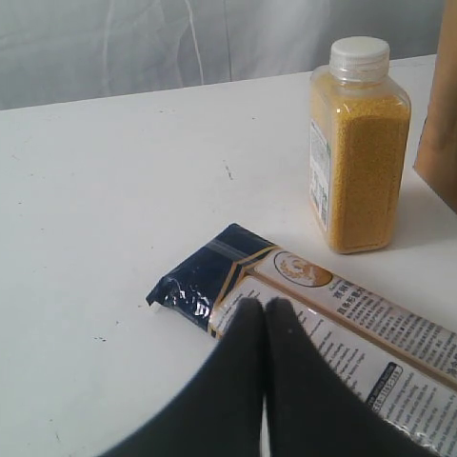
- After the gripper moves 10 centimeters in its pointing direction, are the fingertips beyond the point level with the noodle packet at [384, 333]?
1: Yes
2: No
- 2: No
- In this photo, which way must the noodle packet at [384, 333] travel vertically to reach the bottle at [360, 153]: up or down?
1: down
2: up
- 2: up
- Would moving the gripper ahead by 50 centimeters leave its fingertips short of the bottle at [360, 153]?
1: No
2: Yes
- 1: No
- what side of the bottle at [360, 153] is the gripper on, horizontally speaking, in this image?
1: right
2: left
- 2: left
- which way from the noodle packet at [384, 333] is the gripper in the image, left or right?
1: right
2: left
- 2: left
